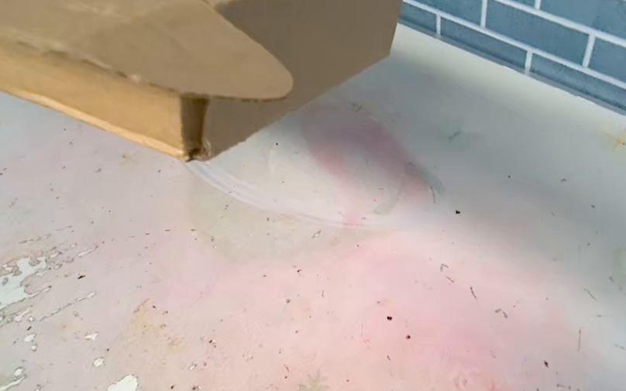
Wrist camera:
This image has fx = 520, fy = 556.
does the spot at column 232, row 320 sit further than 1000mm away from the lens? no
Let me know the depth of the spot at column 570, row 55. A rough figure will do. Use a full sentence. Measured from the camera, the spot at column 570, row 55 is 524mm away.
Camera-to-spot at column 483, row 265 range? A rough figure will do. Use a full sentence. The image puts the spot at column 483, row 265 at a depth of 397mm.
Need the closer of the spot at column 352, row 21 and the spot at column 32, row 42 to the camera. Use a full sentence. From the camera's viewpoint, the closer of the spot at column 352, row 21 and the spot at column 32, row 42 is the spot at column 32, row 42.
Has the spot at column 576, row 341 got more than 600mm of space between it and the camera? no
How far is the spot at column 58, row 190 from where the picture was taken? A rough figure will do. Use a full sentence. The spot at column 58, row 190 is at a depth of 530mm.
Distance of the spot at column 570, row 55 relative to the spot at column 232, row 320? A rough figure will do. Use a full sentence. The Euclidean distance from the spot at column 232, row 320 to the spot at column 570, row 55 measures 417mm.
